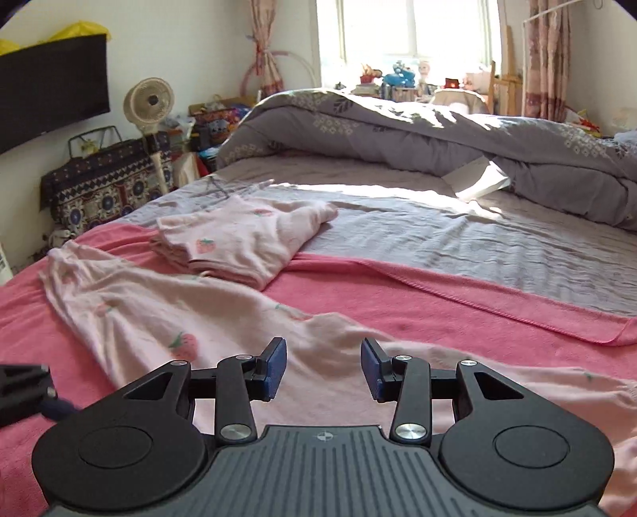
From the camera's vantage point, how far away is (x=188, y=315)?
269 mm

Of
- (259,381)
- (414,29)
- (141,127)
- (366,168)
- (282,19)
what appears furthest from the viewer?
(414,29)

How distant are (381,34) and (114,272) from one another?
313.5 centimetres

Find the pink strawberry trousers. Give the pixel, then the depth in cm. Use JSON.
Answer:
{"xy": [167, 313], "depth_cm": 26.5}

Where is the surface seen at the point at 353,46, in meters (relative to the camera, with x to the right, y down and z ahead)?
(0.291, -2.298, 2.362)

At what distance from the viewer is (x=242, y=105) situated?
74.29 inches

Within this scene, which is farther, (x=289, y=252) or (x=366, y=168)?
(x=366, y=168)

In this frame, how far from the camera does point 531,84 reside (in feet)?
4.243

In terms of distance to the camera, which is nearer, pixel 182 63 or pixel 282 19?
pixel 182 63

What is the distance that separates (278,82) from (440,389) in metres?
2.606

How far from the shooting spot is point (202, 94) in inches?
72.25

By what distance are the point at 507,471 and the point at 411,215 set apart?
0.513 meters

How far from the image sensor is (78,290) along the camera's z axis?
0.311 metres

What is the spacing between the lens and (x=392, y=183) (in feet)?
2.247

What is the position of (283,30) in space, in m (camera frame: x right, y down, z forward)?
(-0.341, -2.023, 1.839)

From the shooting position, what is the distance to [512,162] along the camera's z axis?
2.073 feet

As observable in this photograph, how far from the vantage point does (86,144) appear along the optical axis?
39.55 inches

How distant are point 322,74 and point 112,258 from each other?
232.4 cm
